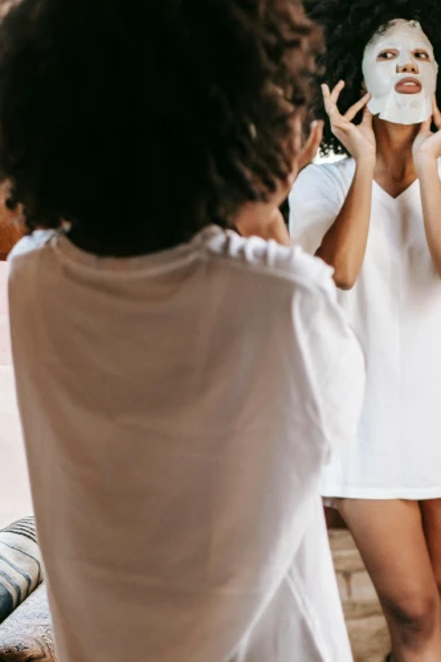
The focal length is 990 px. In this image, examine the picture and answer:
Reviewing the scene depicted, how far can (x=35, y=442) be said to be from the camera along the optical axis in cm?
106

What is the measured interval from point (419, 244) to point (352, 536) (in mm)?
468

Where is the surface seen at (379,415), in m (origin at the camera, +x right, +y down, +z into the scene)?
(0.25, 0.13, 1.51)

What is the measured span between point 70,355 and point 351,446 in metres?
0.66

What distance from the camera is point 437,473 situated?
5.01 ft

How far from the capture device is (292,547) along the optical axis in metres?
0.94

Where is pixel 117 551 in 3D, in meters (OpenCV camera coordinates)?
(-0.10, 0.22, 1.00)

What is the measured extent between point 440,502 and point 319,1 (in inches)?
31.6

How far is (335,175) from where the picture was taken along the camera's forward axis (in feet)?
4.99

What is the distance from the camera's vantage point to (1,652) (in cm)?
149

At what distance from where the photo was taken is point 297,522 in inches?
37.0

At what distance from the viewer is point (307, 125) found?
1489 mm

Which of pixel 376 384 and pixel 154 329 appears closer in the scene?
pixel 154 329

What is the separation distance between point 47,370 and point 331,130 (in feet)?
2.32

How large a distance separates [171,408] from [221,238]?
0.17m

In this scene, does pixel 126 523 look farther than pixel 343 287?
No

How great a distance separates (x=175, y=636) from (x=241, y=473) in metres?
0.19

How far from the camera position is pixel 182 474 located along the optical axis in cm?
95

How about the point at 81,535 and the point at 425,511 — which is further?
the point at 425,511

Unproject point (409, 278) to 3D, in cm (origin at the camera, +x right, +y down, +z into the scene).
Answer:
(29, -8, 151)

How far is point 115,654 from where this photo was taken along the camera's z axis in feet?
3.34
